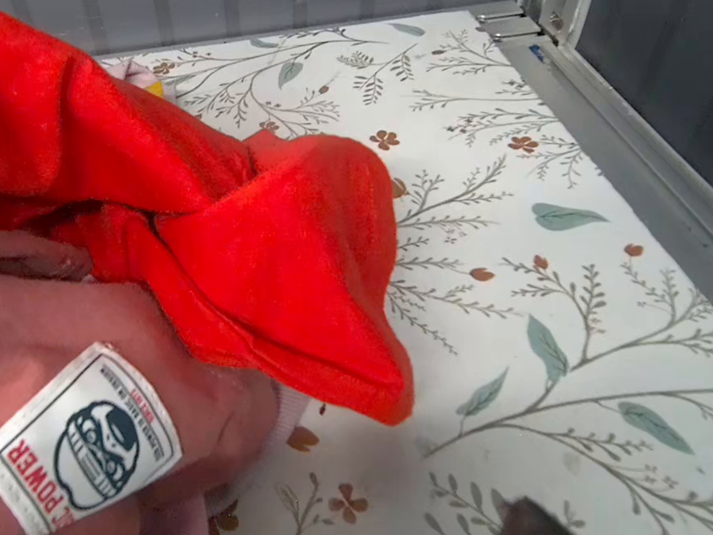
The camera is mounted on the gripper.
Estimate the distance between the camera and point 487,136. I need it in cm.
=> 33.4
What's the camera's distance to point 44,531, in cm?
=> 11.4
Can you tell how far point 381,378 is from the camera, in cm?
=> 17.3
Compute the norm of the vector from point 7,356 to point 381,378. I need it in cm.
=> 10.5
Range to point 273,152, in cm?
=> 20.0
Say which is nearer to the lens: point 7,356 or point 261,402.
=> point 7,356
I want to know how far point 215,413 is from the camera. I need it in cm.
=> 16.3
